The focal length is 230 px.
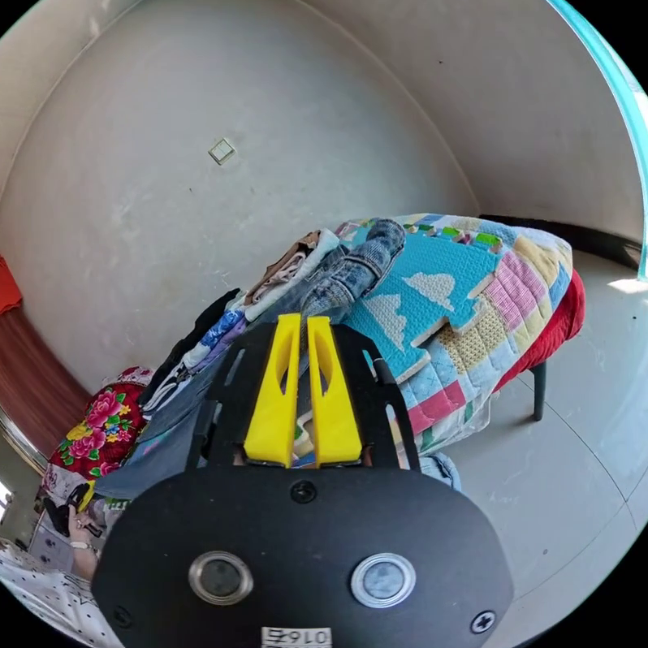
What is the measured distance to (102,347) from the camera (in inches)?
44.68

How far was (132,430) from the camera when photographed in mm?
820

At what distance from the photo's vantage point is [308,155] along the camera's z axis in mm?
967

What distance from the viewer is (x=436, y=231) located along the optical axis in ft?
1.217

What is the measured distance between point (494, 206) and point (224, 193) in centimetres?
160.7

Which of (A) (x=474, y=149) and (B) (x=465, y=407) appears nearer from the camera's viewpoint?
(B) (x=465, y=407)

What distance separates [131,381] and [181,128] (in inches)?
58.44

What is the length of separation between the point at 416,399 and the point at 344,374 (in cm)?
18.2

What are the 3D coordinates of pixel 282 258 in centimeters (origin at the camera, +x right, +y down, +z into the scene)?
(-16.7, -26.9, 90.1)

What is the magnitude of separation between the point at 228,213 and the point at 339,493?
1238 millimetres

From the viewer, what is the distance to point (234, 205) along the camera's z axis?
100.0 centimetres

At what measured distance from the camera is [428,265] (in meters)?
0.313

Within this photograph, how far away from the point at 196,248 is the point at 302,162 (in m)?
0.718

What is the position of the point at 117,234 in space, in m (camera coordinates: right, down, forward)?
(-1.180, -0.511, 0.903)

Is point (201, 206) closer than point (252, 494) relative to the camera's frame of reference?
No

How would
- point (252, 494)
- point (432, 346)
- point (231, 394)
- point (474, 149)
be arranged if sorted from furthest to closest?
point (474, 149)
point (432, 346)
point (231, 394)
point (252, 494)

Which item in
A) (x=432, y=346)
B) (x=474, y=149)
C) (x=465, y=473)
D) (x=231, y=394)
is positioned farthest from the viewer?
(x=474, y=149)

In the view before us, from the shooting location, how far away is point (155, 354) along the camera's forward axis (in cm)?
123.2

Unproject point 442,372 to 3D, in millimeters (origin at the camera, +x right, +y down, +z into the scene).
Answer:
(128, 52, 224)

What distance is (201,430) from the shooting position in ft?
0.200

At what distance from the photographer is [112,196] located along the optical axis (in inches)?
31.88

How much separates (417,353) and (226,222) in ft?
3.739
